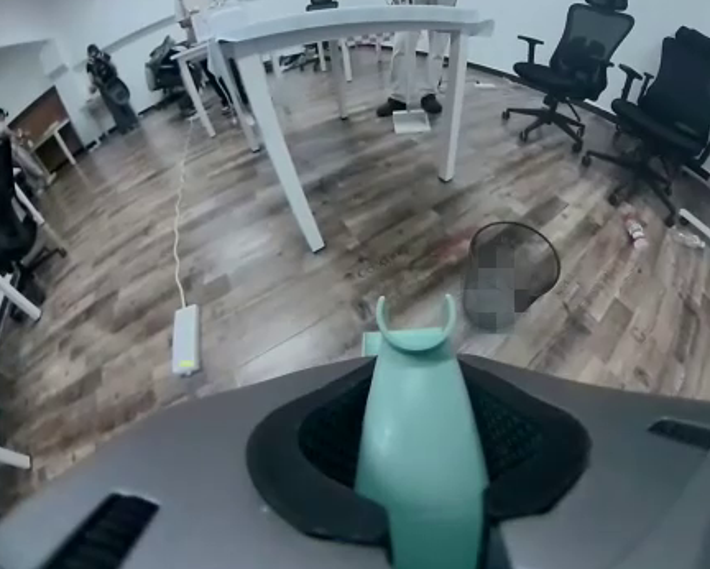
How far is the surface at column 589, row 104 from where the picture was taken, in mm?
1314 millimetres.
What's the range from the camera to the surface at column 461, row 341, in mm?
695 millimetres.
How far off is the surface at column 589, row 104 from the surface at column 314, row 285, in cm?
297.5 centimetres.
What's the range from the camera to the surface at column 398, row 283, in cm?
83.3 centimetres.
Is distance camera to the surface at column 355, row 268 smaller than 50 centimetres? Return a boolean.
False
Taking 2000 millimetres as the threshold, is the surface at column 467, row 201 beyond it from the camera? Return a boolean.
False
